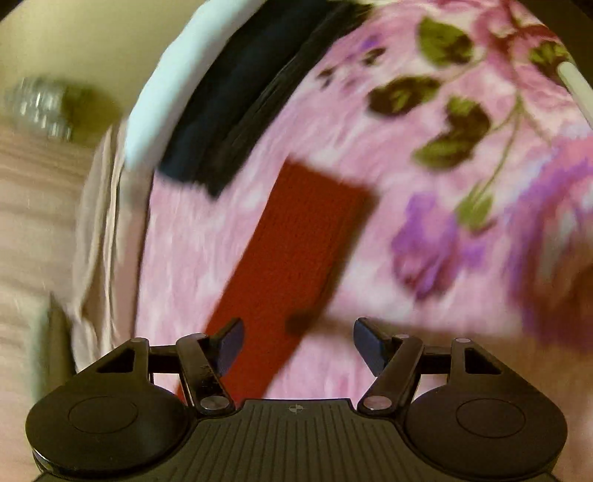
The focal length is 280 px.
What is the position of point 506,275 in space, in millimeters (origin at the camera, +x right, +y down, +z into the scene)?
(94, 8, 99)

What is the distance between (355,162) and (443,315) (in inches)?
4.35

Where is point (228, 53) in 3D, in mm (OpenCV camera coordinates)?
(-67, -200, 212)

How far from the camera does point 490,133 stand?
11.1 centimetres

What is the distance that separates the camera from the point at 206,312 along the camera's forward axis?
27.4 cm

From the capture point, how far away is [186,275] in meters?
0.325

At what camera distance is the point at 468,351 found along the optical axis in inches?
3.04

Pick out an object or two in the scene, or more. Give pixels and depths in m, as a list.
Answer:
- red sleeve (292, 267): 0.196 m

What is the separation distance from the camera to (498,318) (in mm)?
98

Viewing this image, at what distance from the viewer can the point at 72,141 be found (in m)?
1.197

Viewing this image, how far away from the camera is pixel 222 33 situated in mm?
194

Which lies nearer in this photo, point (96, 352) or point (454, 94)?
point (454, 94)

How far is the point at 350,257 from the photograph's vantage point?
16.5cm

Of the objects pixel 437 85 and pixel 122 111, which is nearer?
pixel 437 85

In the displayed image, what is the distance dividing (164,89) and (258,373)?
275 mm

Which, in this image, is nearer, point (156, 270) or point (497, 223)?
point (497, 223)

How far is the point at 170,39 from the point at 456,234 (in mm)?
1693

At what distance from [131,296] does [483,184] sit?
0.642 m
